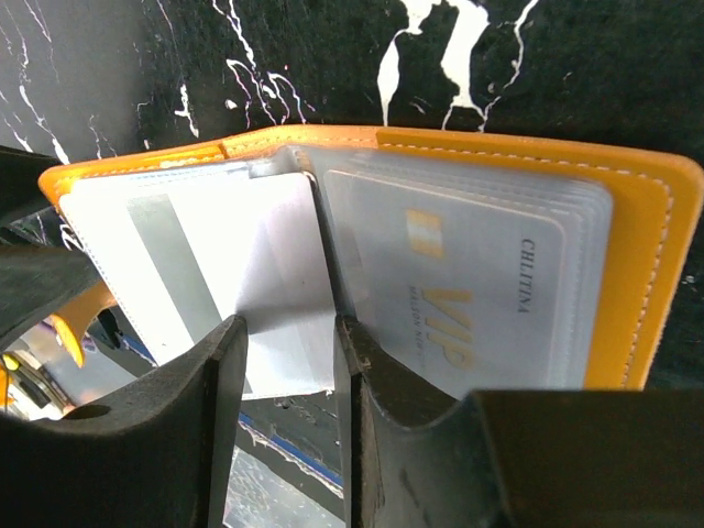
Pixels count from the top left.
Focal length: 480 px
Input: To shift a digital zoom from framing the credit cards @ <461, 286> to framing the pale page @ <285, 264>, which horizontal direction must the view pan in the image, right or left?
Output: left
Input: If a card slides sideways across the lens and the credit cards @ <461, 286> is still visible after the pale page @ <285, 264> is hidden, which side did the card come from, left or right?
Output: left
